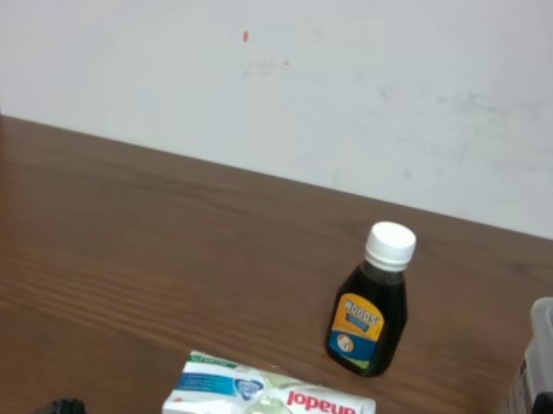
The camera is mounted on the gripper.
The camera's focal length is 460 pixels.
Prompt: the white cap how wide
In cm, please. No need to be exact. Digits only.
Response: 3

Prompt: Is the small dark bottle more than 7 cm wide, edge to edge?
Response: no

